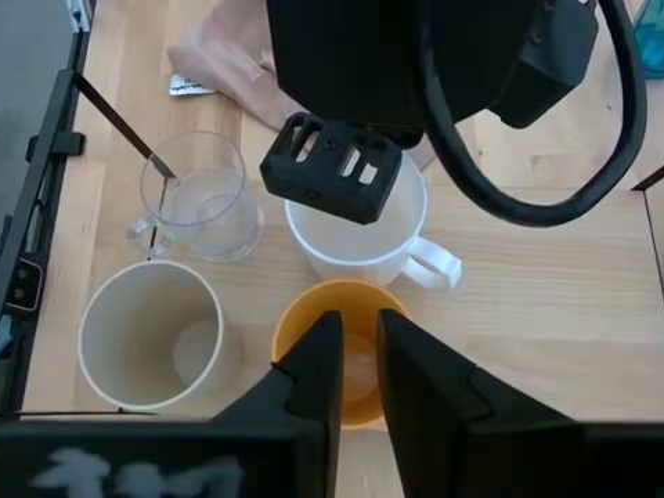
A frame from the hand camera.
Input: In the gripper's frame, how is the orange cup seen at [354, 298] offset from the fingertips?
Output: Using the gripper's own axes, the move from the fingertips to the orange cup seen at [354, 298] is 0.013 m right, 0.064 m down and 0.145 m forward.
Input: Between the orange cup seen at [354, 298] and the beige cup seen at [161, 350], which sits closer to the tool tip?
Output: From the fingertips, the nearer of the orange cup seen at [354, 298] and the beige cup seen at [161, 350] is the orange cup.
